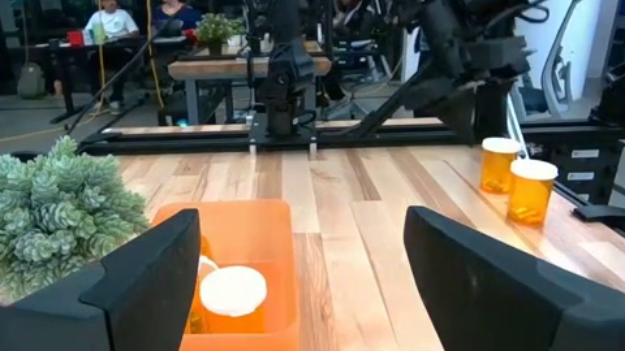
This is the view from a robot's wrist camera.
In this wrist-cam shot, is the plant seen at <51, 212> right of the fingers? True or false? false
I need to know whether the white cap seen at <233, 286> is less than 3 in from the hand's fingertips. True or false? false
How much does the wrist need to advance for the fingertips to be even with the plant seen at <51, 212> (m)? 0.179
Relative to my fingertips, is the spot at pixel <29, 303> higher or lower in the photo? lower
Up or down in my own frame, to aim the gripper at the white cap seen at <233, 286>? down
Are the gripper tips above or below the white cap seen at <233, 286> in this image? above
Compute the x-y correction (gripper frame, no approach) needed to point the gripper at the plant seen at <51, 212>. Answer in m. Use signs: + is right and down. (-0.170, 0.090)
